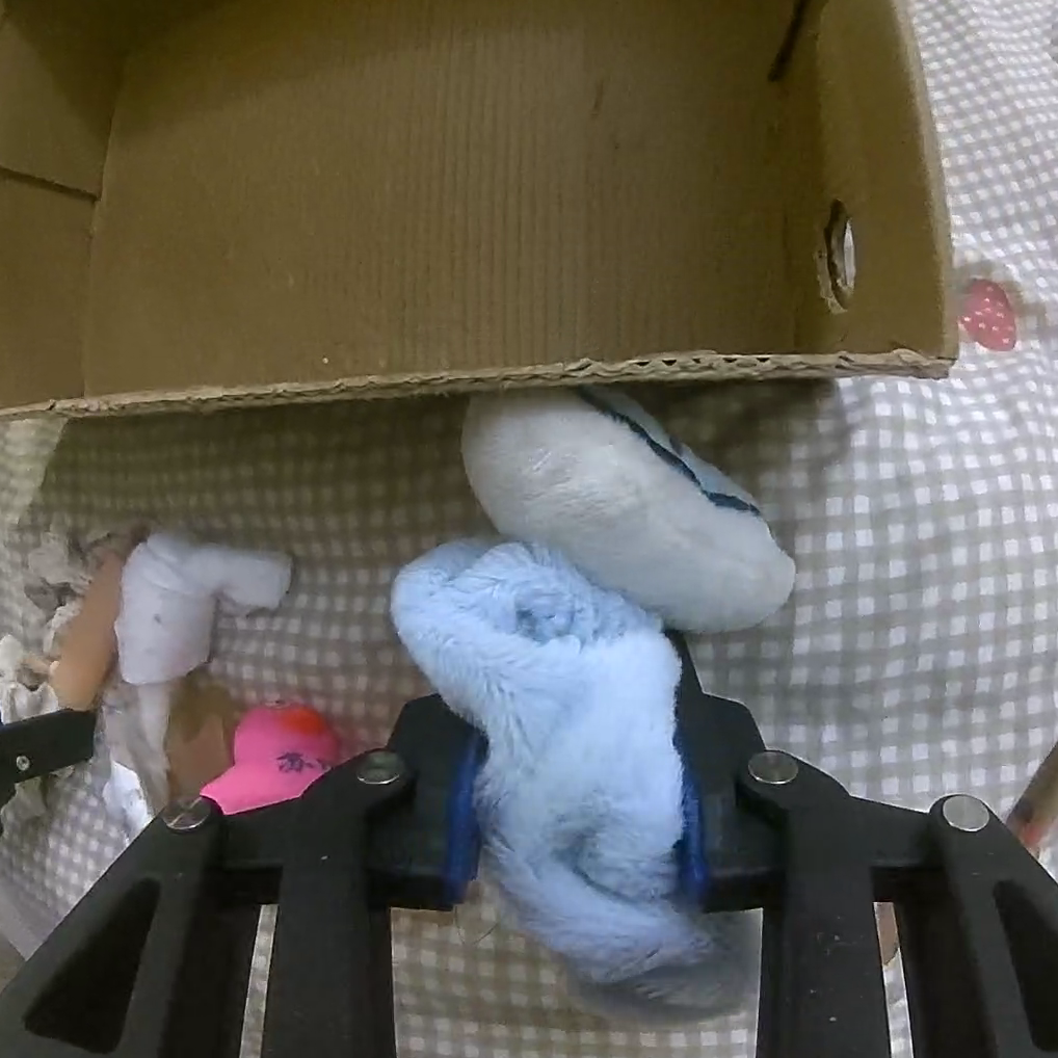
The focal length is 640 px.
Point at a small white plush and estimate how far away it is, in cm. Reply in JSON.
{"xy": [579, 473], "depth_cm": 9.7}
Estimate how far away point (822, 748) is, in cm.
12.6
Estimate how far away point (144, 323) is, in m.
0.18
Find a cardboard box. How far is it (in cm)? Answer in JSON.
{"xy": [388, 79], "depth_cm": 16.2}
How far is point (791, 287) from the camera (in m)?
0.15
